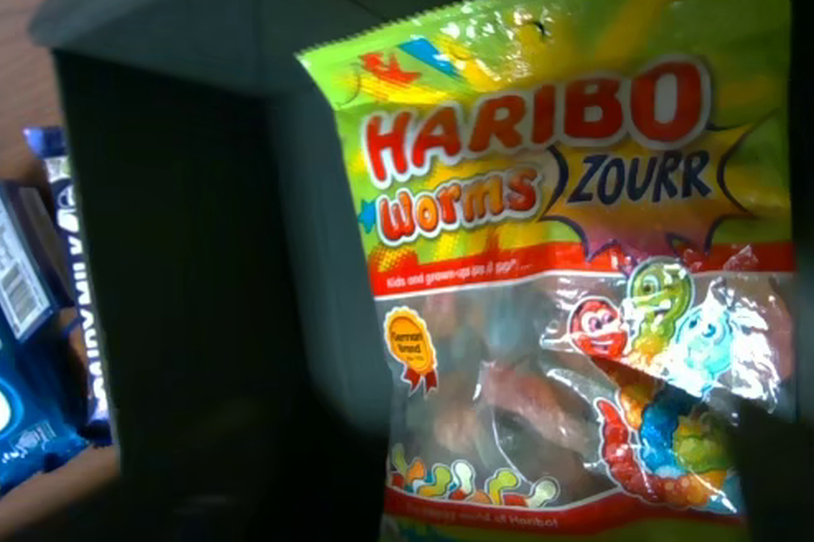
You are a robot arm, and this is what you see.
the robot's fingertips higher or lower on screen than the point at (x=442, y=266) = Lower.
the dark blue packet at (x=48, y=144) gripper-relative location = Left by 7.7 inches, up by 0.5 inches and forward by 6.3 inches.
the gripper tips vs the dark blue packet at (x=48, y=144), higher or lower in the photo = Lower.
